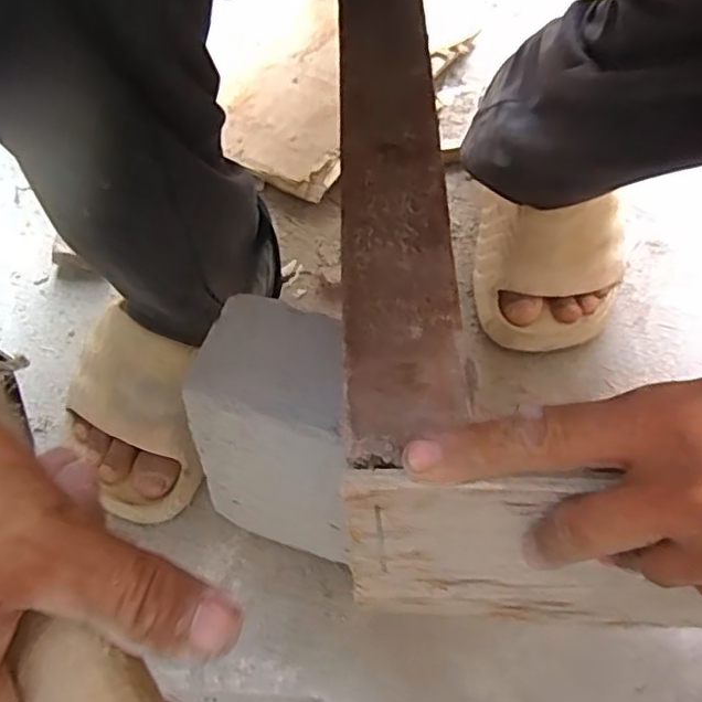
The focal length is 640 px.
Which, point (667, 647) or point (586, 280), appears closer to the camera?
point (667, 647)

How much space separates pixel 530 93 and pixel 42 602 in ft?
1.756

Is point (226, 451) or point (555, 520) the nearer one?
point (555, 520)

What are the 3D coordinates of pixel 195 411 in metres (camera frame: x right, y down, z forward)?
(-0.082, 0.032, 0.326)

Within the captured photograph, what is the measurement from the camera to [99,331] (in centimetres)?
48.5

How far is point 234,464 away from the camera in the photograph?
0.372 metres

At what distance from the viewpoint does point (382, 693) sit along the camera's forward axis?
0.422 m

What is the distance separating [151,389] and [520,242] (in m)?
0.328

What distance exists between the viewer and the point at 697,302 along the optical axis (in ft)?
2.122

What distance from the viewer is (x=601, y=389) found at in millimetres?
588

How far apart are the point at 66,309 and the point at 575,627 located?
494 mm

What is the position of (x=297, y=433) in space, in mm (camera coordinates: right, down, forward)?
(-27, 41, 314)

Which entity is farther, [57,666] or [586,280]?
[586,280]

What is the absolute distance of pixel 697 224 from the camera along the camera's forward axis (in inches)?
27.65

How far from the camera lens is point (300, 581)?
46.5cm

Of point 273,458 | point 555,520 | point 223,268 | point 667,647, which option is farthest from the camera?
point 667,647

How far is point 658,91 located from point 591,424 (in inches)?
10.38

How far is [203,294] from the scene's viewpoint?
0.398 meters

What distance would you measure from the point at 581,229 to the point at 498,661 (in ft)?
1.153

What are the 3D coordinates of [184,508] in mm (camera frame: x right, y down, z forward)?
(-130, 122, 478)

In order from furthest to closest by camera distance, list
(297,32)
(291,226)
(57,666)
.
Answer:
1. (297,32)
2. (291,226)
3. (57,666)

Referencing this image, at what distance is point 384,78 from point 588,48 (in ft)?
0.655

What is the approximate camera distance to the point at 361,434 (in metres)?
0.249
